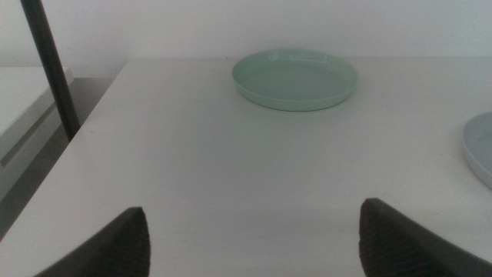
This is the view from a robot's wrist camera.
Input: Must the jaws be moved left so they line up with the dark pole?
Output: Yes
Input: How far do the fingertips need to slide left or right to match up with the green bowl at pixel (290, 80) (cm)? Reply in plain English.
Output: Something like 6.8 centimetres to the right.
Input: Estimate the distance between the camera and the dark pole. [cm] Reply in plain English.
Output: 42.2 centimetres or so.
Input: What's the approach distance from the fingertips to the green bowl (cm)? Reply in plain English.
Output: About 44.0 centimetres along the axis.
